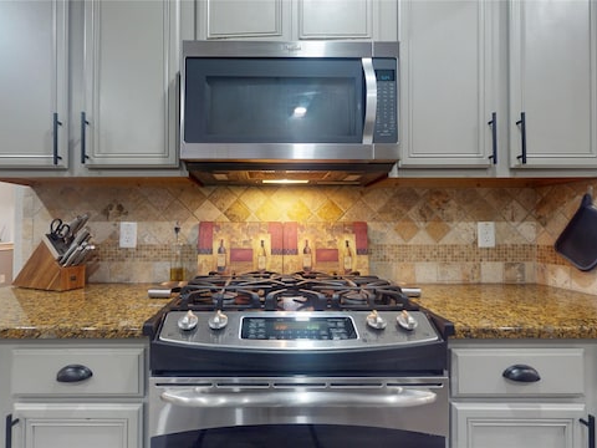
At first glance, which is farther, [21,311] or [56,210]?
[56,210]

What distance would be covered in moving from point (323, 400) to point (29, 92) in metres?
1.56

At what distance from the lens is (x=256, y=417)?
101 centimetres

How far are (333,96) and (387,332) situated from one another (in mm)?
878

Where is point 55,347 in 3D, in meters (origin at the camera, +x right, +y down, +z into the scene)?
(-0.70, 0.36, 1.01)

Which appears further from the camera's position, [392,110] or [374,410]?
[392,110]

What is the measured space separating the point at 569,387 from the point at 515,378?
17 cm

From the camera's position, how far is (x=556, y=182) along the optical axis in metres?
1.81

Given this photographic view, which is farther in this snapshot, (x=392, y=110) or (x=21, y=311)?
(x=392, y=110)

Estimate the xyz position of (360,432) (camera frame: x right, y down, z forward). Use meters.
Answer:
(0.17, 0.58, 1.06)

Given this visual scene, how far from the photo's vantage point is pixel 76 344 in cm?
102

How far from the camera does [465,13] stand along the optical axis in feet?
5.10

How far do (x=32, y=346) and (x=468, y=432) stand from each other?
1.27m

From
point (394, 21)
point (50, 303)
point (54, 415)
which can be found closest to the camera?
point (54, 415)

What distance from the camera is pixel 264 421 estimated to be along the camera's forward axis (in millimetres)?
1017

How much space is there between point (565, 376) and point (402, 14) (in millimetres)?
1387

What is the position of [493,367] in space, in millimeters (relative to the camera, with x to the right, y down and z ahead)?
(555, 414, 1124)

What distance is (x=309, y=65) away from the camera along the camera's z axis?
4.64 feet

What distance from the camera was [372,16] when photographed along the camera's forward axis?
1.53 m

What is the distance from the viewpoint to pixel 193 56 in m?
1.37

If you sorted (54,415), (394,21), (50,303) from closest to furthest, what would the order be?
(54,415), (50,303), (394,21)

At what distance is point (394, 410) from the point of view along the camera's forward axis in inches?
41.8

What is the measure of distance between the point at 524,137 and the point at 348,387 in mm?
1197
